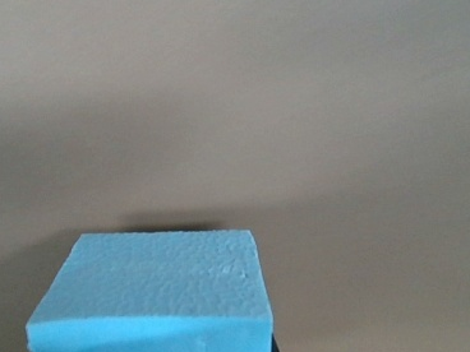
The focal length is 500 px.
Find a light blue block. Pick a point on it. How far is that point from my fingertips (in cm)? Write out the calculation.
Where the fingertips would meet: at (164, 344), depth ~ 16.4 cm
Light blue block: at (150, 329), depth ~ 11.9 cm
Ahead = object depth - fingertip depth = 11.9 - 16.4 = -4.5 cm
Right of the fingertips ~ -0.1 cm
Down from the fingertips ~ -2.0 cm
Distance = sqrt(ahead**2 + right**2 + down**2) = sqrt((-4.5)**2 + (-0.1)**2 + (-2.0)**2) = 4.9 cm
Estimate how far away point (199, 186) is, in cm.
18.7
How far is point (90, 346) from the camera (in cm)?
11.9
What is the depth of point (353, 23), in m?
0.17
